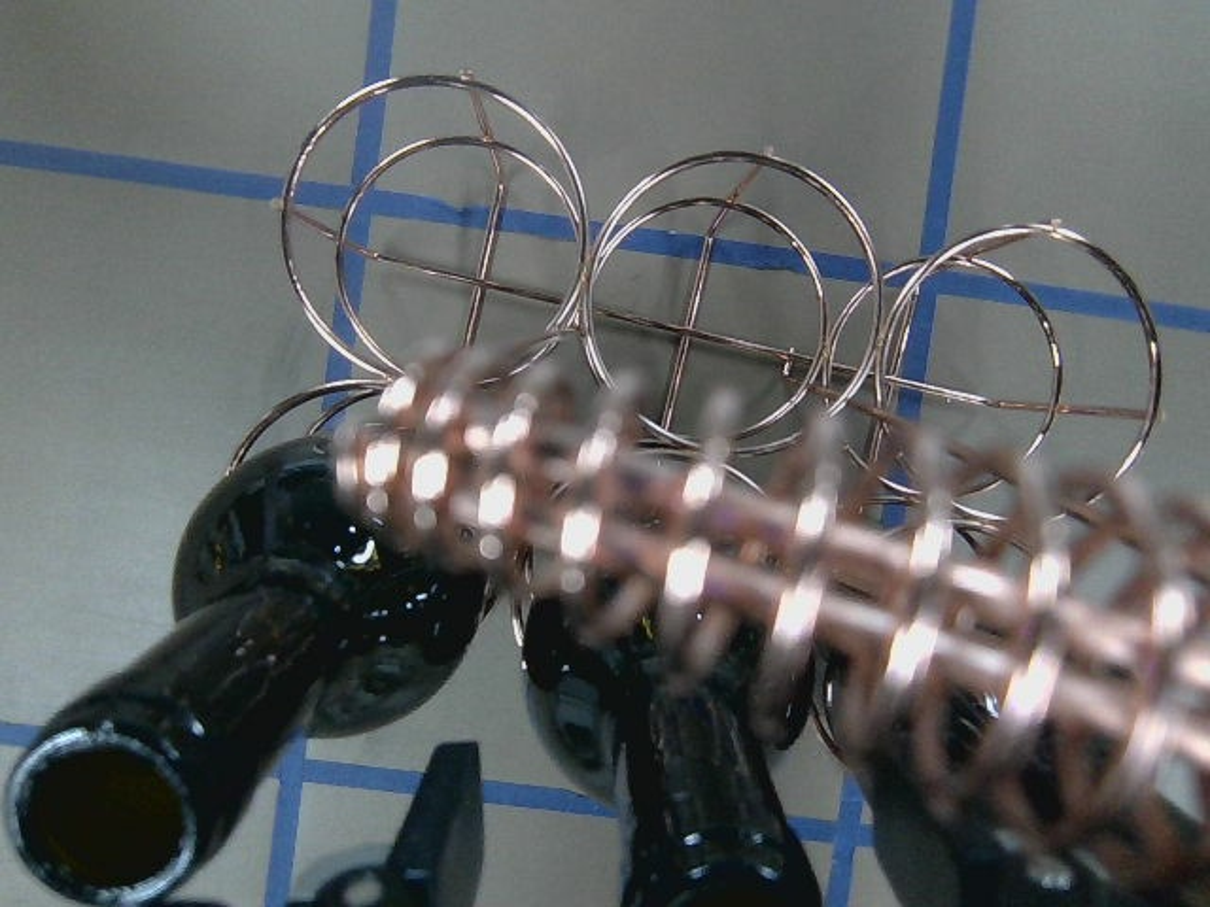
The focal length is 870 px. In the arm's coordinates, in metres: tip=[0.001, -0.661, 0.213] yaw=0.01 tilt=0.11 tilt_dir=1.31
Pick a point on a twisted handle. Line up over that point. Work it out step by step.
Twisted handle: at (757, 548)
Where the gripper would land: (675, 776)
Offset right in the picture ≈ 0.007 m
Offset up in the picture ≈ 0.046 m
Picture right, in the arm's axes = (cos(yaw), sin(yaw)) = (cos(0.01), sin(0.01)) = (1.000, 0.010)
Picture up, in the arm's axes = (-sin(yaw), cos(yaw)) = (-0.010, 1.000)
Move = offset right × picture right + offset up × picture up = 0.007 × (1.000, 0.010) + 0.046 × (-0.010, 1.000) = (0.007, 0.046) m
Target = tip + move = (0.001, -0.661) + (0.007, 0.046) = (0.008, -0.615) m
Length of the move = √(0.007² + 0.046²) = 0.047 m
Lined up before moving (within 0.02 m)? 0.047 ≥ 0.02, so no
